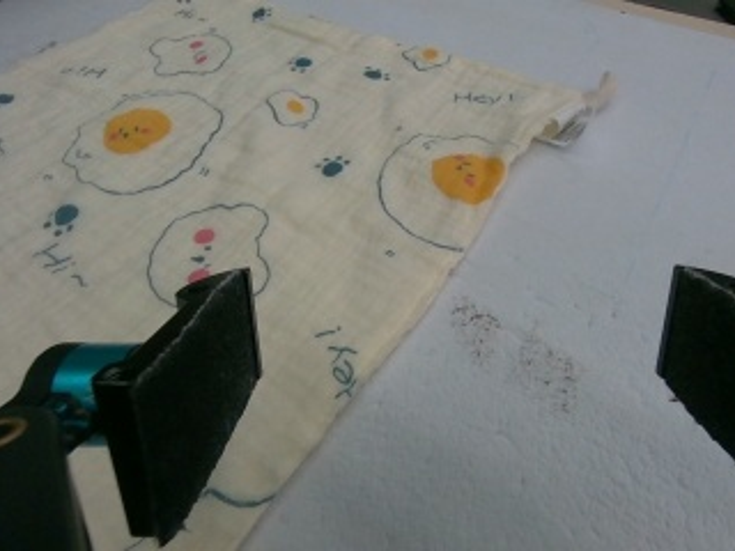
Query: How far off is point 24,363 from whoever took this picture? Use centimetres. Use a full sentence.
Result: From the viewpoint of this photo, point 24,363 is 17.8 centimetres away.
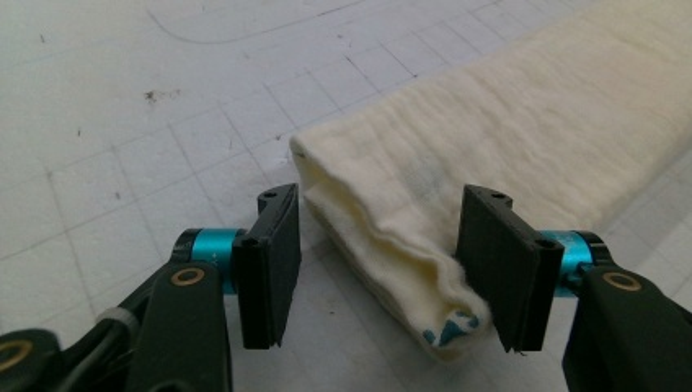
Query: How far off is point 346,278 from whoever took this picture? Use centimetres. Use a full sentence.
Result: From the viewpoint of this photo, point 346,278 is 9.5 centimetres away.
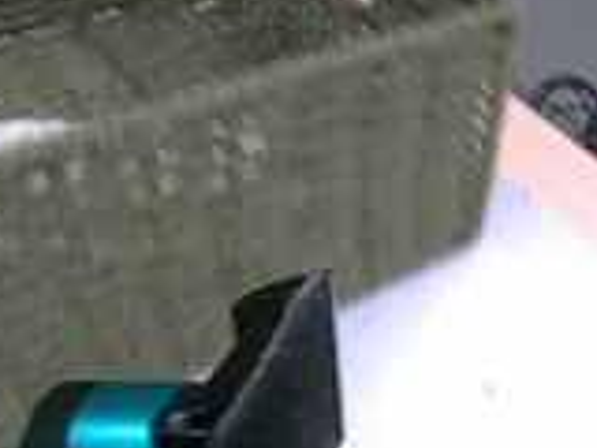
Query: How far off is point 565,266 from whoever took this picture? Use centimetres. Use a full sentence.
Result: From the viewpoint of this photo, point 565,266 is 35.6 centimetres away.
